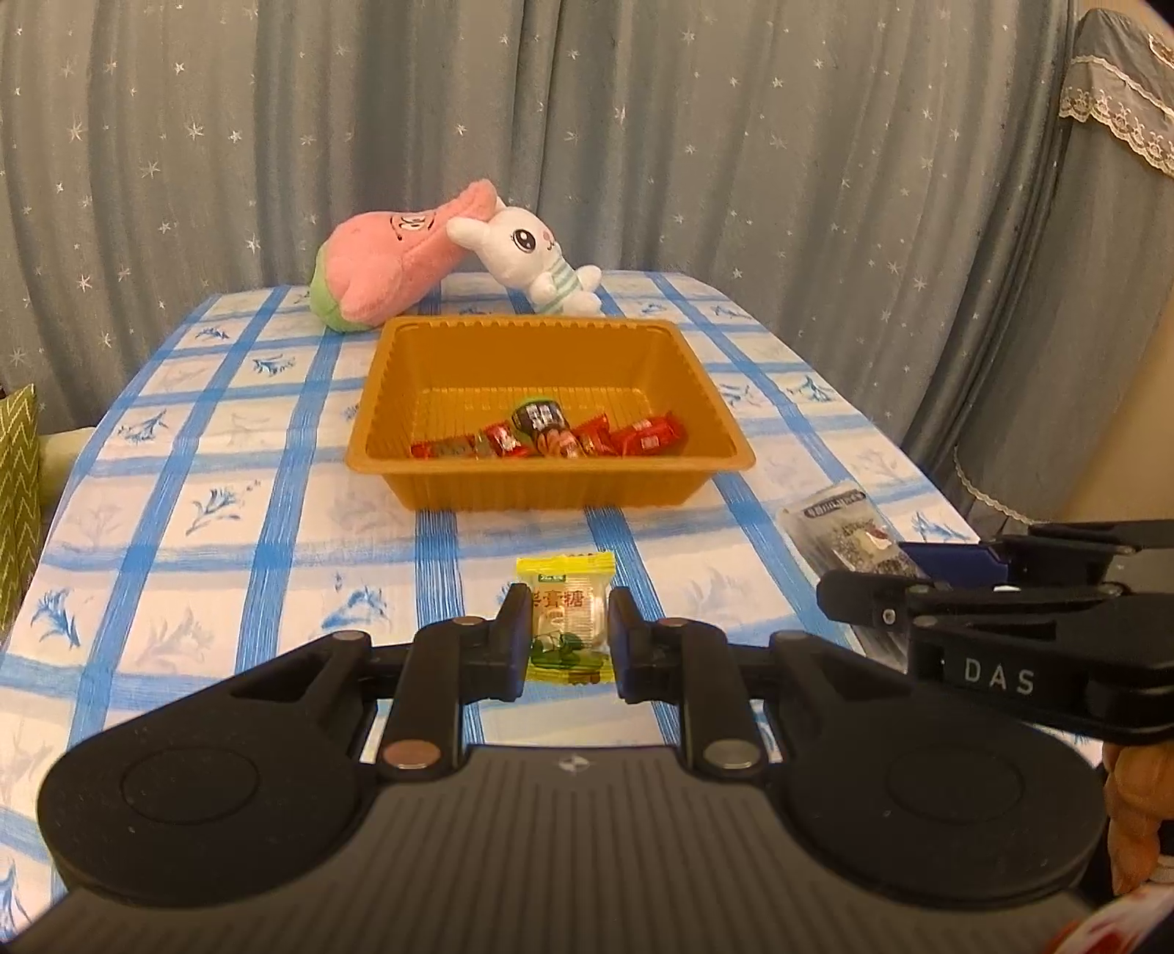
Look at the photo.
Operator: Determine whether the orange plastic tray is narrower than 54 centimeters.
Robot: Yes.
Operator: distance from camera to the orange plastic tray?
Robot: 48.9 centimeters.
Operator: dist the white rabbit plush seen at <515, 246> to the pink plush toy seen at <376, 263>?
Robot: 14.8 centimeters.
